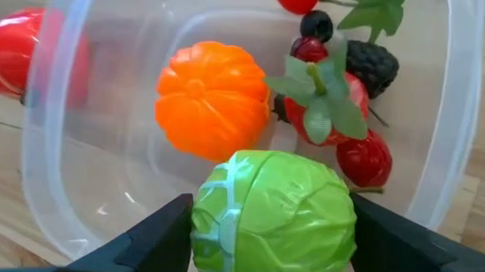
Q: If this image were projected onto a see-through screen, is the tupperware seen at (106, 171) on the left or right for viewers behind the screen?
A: Right.
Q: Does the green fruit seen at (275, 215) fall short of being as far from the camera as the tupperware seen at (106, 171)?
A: Yes.
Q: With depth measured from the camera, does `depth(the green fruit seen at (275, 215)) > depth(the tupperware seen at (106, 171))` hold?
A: No.
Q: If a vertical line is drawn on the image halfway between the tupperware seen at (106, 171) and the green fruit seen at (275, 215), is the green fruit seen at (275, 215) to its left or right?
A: Right.
